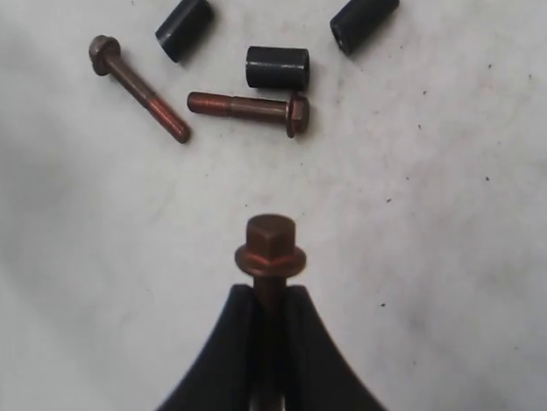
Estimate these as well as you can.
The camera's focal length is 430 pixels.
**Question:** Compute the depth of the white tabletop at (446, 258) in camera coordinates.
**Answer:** About 187 mm.

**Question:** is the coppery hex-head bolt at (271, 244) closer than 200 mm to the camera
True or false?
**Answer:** true

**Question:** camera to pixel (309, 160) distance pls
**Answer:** 208 mm from the camera.

